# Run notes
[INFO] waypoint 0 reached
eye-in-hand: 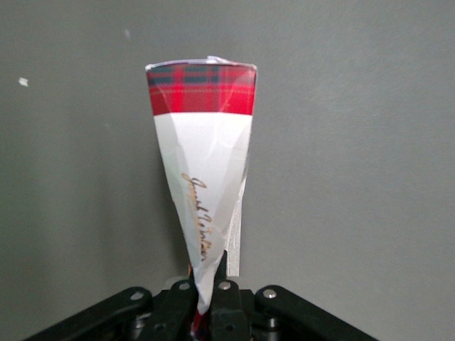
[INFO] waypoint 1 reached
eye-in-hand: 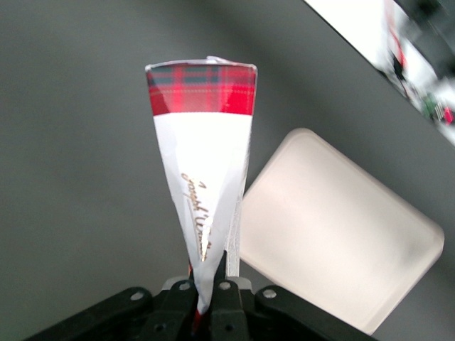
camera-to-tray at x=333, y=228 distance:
52.5 cm
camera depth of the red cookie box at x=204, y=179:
10.9 cm
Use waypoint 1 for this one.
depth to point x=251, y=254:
52.5 cm
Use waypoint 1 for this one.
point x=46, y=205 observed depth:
50.6 cm
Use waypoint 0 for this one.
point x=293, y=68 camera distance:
23.3 cm
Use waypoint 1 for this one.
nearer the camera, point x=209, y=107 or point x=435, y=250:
Point x=209, y=107
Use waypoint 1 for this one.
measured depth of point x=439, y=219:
53.1 cm
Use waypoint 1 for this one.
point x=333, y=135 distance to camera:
50.5 cm
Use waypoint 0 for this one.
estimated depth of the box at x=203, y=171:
10.6 cm
